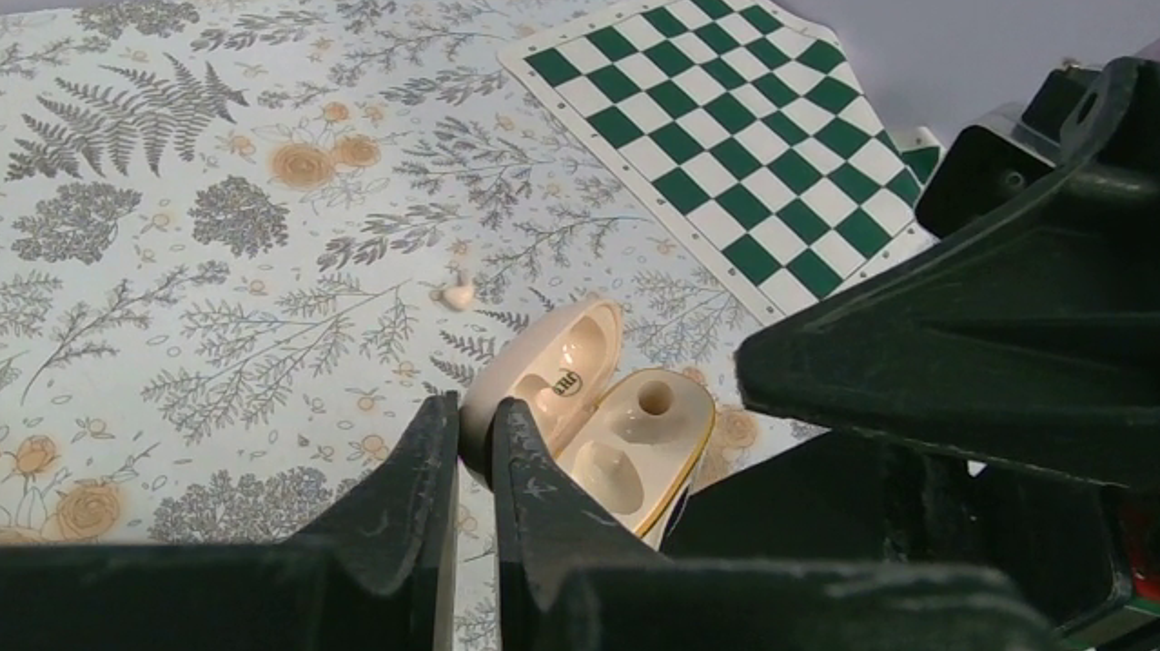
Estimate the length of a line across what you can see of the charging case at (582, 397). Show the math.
Real size ≈ 4.5 cm
Endpoints: (500, 354), (700, 458)
Size in pixels = sqrt((700 - 500)^2 + (458 - 354)^2) = 225 px
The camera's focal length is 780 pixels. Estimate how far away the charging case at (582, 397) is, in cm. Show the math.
Distance = focal length * real size / size in pixels = 780 * 4.5 / 225 = 15.6 cm
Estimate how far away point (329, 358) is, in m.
0.445
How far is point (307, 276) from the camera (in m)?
0.471
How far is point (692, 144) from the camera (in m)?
0.630
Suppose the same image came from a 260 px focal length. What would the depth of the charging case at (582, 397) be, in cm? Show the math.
Distance = focal length * real size / size in pixels = 260 * 4.5 / 225 = 5.2 cm
